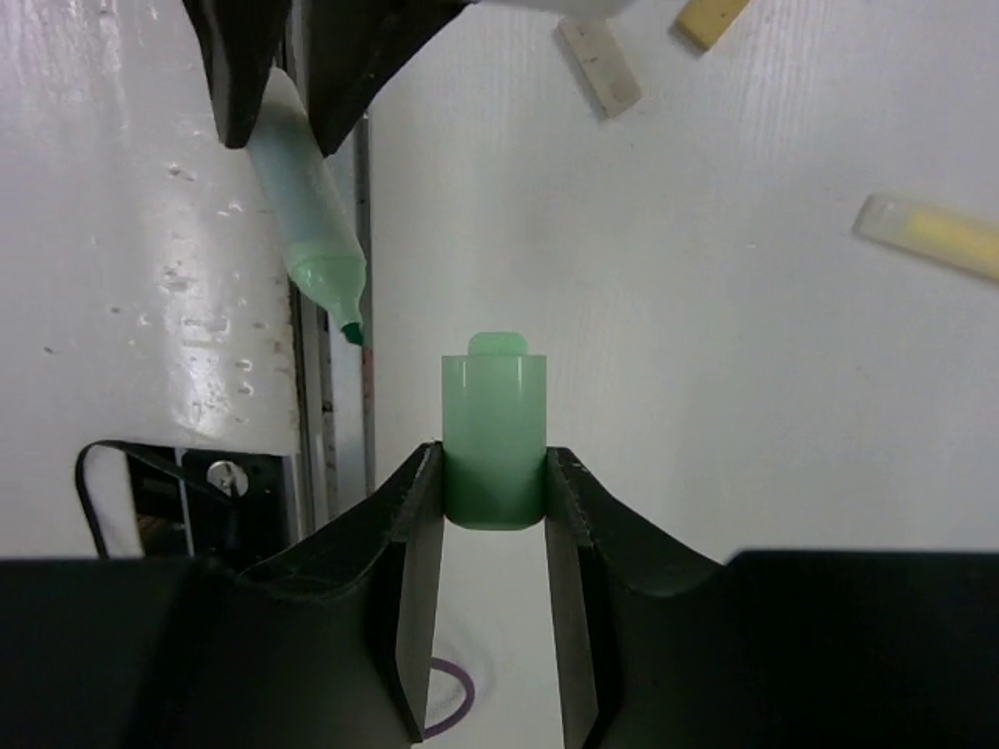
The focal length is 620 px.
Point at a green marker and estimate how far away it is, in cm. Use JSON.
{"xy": [323, 258], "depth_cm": 17.6}
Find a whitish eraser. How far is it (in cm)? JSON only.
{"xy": [590, 42], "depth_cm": 30.8}
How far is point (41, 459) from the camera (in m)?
0.437
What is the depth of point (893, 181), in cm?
32.1
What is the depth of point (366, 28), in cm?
15.5
